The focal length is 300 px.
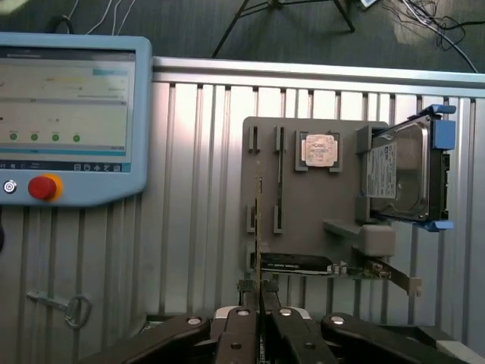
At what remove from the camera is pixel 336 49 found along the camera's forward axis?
1.275m

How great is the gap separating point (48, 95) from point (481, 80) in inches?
24.11

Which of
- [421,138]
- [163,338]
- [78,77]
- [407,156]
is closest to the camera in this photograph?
[163,338]

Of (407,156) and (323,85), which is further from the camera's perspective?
(323,85)

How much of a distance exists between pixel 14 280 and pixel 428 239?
23.40 inches

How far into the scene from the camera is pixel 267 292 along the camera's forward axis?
12.8 centimetres

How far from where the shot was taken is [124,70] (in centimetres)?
39.5

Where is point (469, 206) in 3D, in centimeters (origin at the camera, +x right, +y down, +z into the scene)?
(33.2, 3.0, 43.0)

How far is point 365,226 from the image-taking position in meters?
0.288

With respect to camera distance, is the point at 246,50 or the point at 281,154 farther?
the point at 246,50

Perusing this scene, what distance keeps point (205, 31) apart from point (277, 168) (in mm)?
1099

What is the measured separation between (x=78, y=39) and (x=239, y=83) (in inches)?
8.69

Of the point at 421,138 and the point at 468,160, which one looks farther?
the point at 468,160

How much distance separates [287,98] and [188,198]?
0.660 feet

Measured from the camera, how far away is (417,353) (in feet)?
0.256

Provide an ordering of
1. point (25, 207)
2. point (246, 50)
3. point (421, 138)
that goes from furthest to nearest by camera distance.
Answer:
point (246, 50)
point (25, 207)
point (421, 138)

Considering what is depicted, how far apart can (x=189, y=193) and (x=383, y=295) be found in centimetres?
31.4

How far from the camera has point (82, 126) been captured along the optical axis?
392 mm

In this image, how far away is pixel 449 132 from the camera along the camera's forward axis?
0.270 meters

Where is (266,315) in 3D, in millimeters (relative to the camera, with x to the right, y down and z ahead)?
(9, 47, 106)

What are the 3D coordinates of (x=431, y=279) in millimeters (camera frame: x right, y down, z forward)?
(273, 135, 426)

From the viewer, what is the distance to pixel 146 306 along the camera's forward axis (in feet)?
1.370

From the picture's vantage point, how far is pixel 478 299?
1.397 ft
